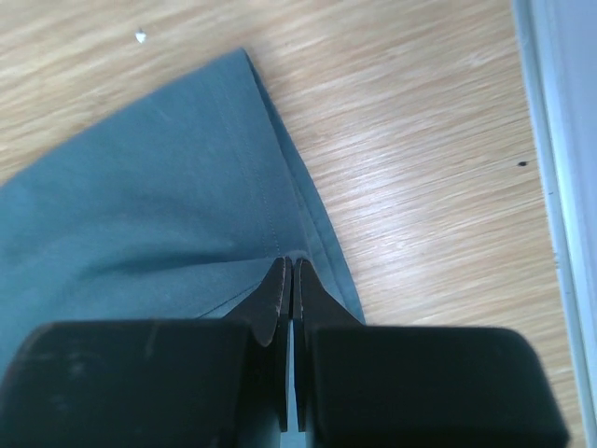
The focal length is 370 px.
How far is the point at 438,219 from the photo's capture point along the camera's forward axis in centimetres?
21.1

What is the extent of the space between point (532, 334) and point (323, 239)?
149 millimetres

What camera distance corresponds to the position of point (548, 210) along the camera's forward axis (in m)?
0.208

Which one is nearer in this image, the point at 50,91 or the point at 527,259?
the point at 50,91

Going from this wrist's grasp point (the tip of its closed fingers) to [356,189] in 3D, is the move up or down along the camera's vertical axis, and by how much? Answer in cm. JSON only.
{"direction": "up", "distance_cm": 3.7}

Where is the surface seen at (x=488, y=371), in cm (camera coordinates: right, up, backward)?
(1.7, -1.3, -3.2)

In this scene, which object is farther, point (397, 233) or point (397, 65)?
point (397, 233)

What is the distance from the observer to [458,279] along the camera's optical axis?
220mm

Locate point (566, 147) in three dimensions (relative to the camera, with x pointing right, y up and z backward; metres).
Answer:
(0.145, 0.041, -0.197)

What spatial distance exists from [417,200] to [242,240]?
101 mm

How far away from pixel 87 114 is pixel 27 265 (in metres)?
0.091

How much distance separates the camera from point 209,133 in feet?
0.607

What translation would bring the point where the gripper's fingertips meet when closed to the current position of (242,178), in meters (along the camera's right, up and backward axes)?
(-0.027, 0.041, -0.040)

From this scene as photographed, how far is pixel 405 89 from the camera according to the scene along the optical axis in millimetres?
193

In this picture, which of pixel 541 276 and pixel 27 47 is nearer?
pixel 27 47

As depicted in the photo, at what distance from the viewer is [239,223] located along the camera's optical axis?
0.637 ft

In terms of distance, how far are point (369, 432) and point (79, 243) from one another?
0.209 metres

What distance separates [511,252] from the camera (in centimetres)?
21.5

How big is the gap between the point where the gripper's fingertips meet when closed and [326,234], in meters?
0.061

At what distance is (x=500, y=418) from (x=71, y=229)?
0.220 m

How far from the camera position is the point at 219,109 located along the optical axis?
18.2cm

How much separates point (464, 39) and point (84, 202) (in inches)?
8.54

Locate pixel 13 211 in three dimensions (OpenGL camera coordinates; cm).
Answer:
(-15.5, 0.7, -19.5)

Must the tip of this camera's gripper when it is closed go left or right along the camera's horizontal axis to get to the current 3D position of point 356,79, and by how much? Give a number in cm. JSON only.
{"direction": "right", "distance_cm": 3.3}

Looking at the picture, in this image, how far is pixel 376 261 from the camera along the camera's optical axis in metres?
0.218
